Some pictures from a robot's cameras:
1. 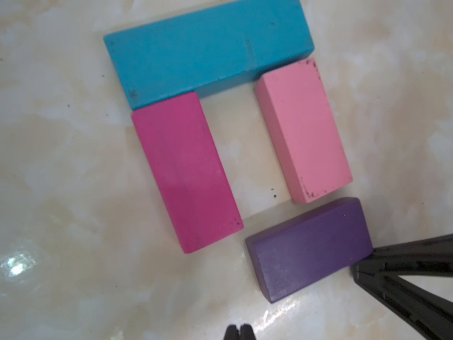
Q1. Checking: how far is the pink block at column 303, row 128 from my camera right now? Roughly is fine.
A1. Around 5 inches.

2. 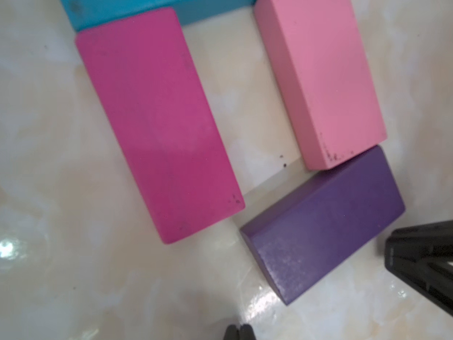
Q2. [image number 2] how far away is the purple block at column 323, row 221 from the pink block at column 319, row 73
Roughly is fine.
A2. Around 2 inches.

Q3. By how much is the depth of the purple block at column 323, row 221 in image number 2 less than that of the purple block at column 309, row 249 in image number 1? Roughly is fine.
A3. 1 inch.

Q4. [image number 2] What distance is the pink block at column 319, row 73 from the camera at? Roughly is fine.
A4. Around 3 inches.

